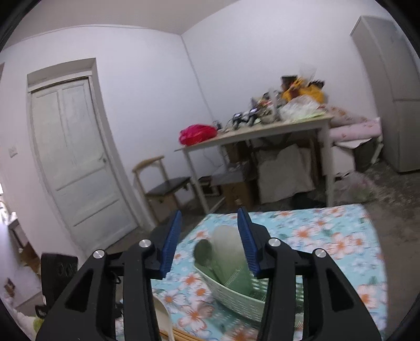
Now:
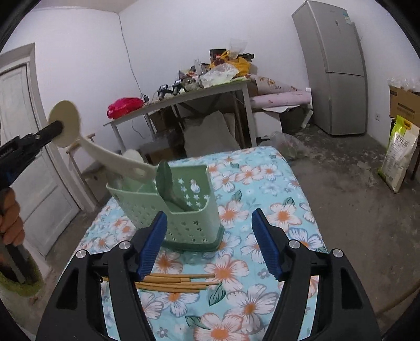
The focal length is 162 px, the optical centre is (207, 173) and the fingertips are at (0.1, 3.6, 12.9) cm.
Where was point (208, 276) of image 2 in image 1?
out of view
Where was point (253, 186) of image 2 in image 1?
[344, 262]
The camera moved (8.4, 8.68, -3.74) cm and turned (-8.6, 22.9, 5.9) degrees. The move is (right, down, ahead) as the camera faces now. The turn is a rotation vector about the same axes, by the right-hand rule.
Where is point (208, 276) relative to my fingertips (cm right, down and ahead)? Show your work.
Same point in image 1: out of view, so can't triangulate
Estimated depth ≈ 21.2 cm
Right of the camera ≈ 0.1 cm
Down from the camera ≈ 15.9 cm
From the fingertips = (right, down, depth) - fingertips = (0.1, 15.9, 21.2) - (0.1, 3.6, 12.9) = (0.0, 12.3, 8.3) cm
Is that point where the fingertips would close? no
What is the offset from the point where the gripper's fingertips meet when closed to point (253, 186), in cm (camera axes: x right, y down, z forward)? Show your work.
Same point in image 1: (344, 262)
Lens distortion: too large to triangulate
Estimated depth ≈ 35.0 cm
Right of the camera ≈ 10.2 cm
Down from the camera ≈ 2.9 cm
From the fingertips = (right, down, depth) - fingertips = (10.2, 2.9, 35.0) - (0.1, 3.6, 12.9) = (10.1, -0.7, 22.1) cm
Is that point where the fingertips would close? no
